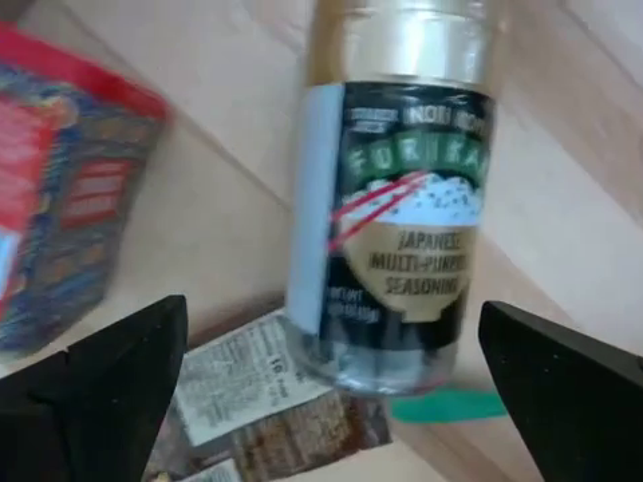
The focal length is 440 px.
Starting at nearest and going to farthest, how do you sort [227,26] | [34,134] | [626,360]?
[626,360] < [34,134] < [227,26]

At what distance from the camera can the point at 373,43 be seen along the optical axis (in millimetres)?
110

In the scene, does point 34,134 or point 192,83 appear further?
point 192,83

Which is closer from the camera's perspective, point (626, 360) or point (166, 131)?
point (626, 360)

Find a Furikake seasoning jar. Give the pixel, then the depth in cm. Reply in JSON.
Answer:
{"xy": [395, 201], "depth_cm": 11.5}

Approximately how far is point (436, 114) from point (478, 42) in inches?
0.85

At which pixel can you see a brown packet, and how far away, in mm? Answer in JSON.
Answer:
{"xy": [269, 417], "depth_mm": 175}

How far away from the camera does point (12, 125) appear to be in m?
0.099

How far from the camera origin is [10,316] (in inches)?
4.28

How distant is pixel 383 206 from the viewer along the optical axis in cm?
11.5

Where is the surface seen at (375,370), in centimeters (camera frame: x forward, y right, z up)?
(12.4, 1.5, -3.7)

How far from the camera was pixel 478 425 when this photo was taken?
0.630 feet

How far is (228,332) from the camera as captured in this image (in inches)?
6.86

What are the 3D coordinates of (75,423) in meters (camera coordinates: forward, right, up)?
(0.059, -0.035, -0.026)

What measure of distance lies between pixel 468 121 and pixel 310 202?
4.7 cm

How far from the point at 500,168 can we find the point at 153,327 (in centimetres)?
14.4

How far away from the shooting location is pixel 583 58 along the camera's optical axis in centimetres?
16.8

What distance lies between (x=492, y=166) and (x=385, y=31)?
0.279ft

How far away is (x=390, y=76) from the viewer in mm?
110
